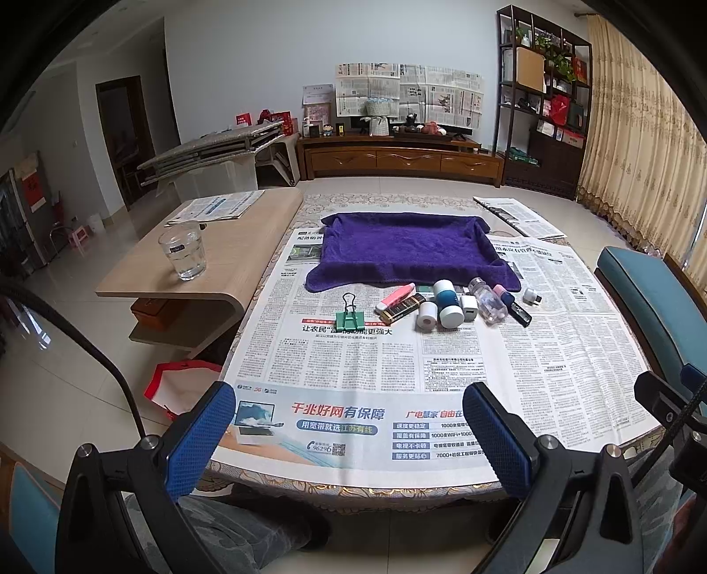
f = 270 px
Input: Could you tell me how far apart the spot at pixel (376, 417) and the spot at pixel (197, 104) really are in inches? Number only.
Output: 131
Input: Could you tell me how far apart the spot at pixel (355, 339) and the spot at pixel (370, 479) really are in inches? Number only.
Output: 8
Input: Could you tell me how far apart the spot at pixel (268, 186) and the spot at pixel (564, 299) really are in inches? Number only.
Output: 92
